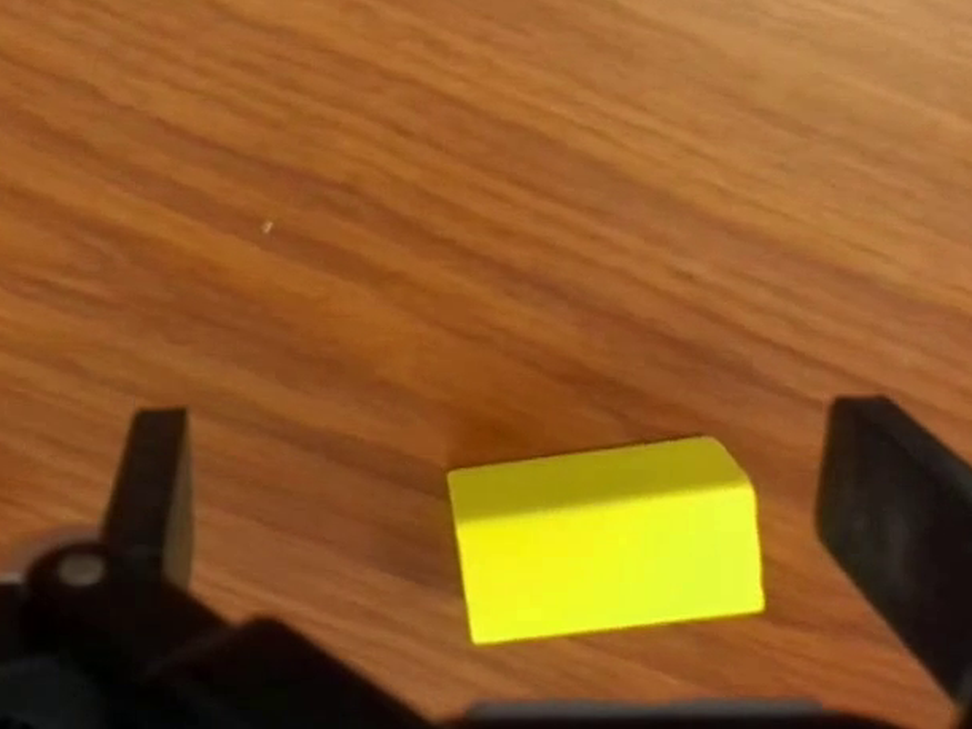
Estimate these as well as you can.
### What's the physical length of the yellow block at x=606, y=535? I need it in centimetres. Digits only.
6.2

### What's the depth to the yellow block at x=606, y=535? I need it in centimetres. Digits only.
24.8

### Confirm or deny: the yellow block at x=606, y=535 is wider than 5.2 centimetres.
Nope.

